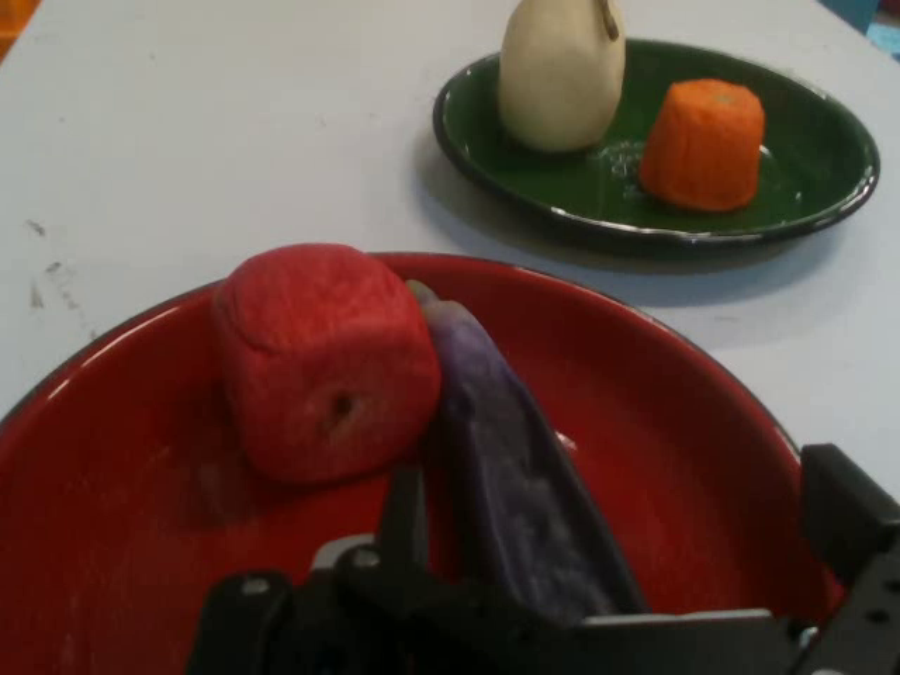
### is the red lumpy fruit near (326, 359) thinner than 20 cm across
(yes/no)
Yes.

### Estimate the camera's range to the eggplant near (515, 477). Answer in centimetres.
About 24.7 cm from the camera.

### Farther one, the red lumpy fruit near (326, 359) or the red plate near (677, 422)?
I think the red plate.

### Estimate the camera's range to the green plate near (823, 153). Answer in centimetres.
44.6 cm or so.

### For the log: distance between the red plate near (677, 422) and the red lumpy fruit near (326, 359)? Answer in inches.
The distance is about 4.8 in.

